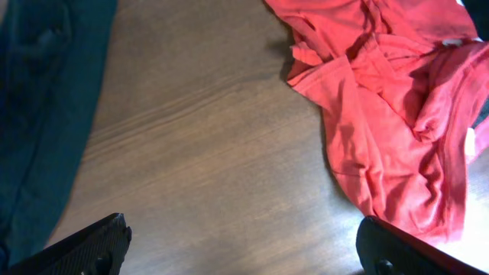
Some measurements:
Question: If this picture were projected onto a screen, which side would the red garment at (398, 86) be on for the audience in front: right or left?
[a] left
[b] right
Answer: [b]

Question: Compared with the spot now at the image centre, does the cloth at (55, 30) slip out of the picture earlier or later when the camera turns left?
[a] earlier
[b] later
Answer: [b]

Question: If the cloth at (55, 30) were knocked straight sideways toward the closer of the photo's left and right edges, which edge would it head for, right or left?
[a] right
[b] left
Answer: [b]

